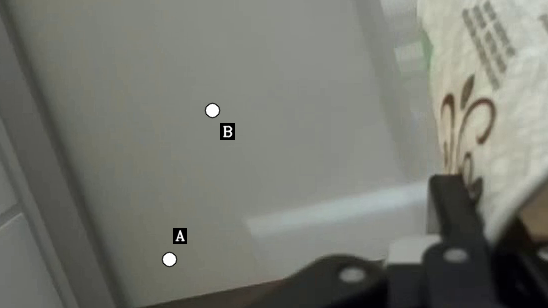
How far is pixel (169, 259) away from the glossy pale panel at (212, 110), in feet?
1.2 feet
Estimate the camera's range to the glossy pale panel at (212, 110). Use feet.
4.9 feet
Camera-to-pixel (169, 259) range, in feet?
5.3 feet
